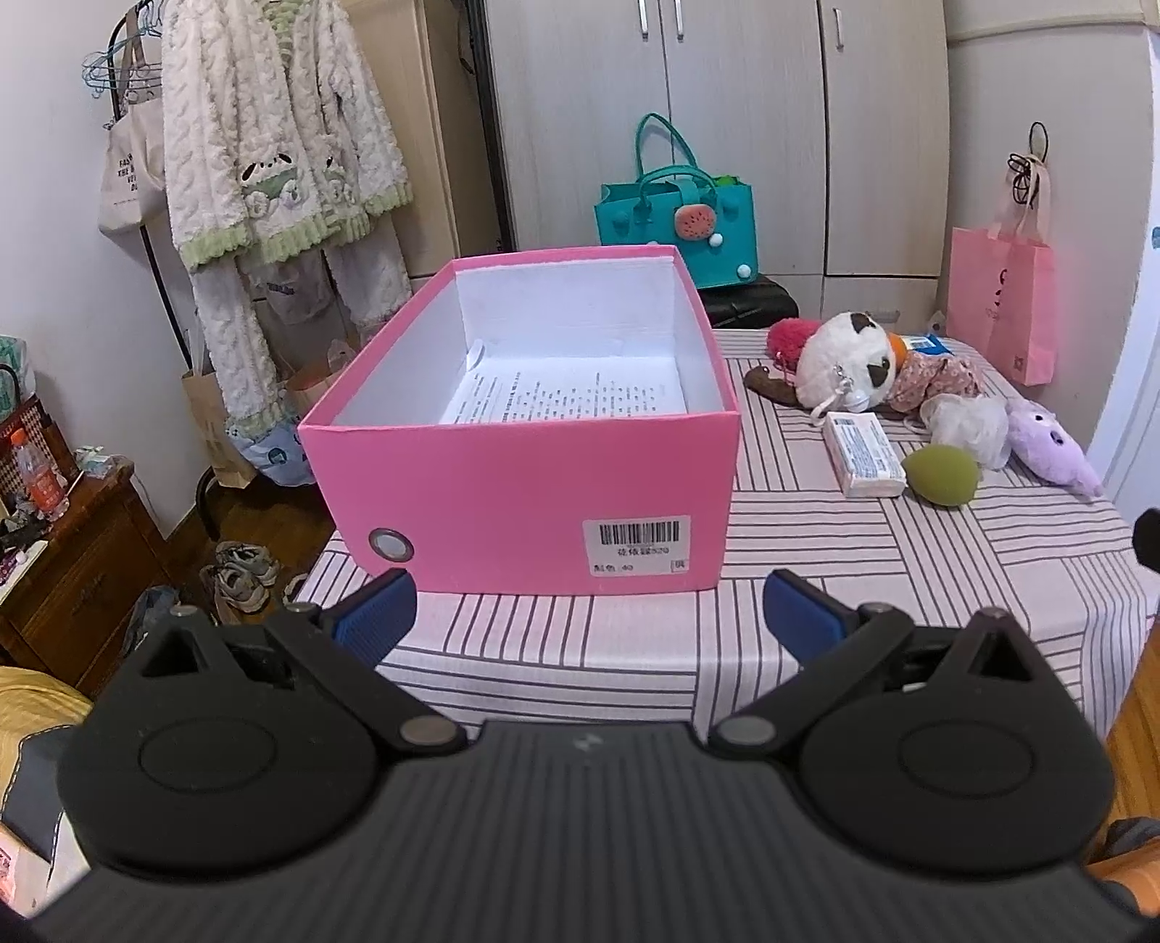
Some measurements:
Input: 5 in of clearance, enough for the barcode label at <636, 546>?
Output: Yes.
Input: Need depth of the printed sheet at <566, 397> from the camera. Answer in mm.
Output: 456 mm.
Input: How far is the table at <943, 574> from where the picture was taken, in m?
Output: 0.263 m.
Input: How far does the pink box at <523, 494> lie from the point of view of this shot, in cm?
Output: 24.3 cm.
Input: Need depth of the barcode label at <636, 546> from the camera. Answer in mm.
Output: 259 mm.
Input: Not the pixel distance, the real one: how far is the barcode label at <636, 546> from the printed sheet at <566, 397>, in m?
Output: 0.221 m.
